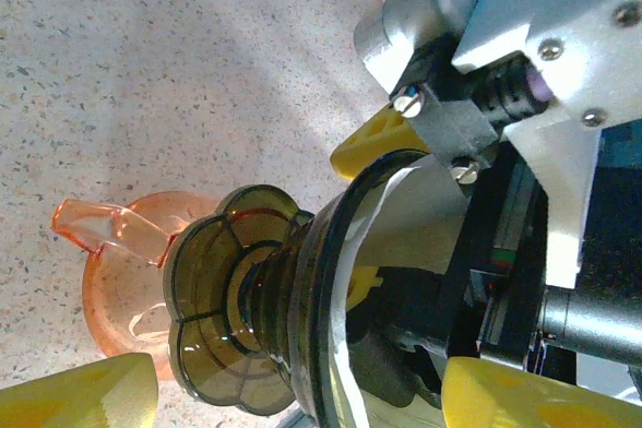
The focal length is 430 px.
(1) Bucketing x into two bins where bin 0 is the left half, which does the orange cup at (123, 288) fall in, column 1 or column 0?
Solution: Column 0.
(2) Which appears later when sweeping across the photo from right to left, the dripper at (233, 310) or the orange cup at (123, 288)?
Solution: The orange cup.
